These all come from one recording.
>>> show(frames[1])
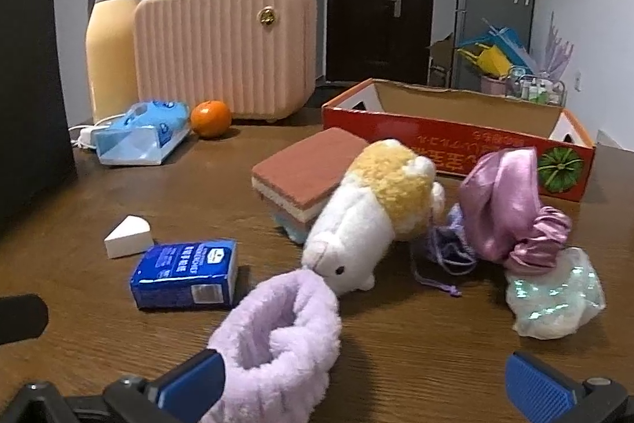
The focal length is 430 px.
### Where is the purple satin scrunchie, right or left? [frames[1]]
Right.

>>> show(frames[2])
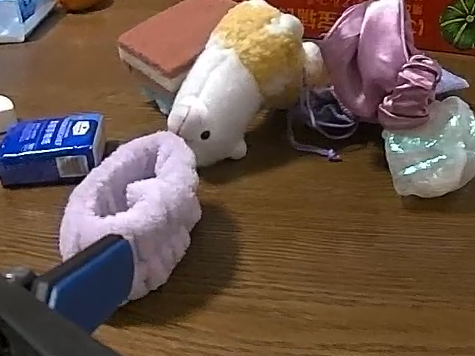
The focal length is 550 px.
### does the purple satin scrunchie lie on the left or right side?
Right.

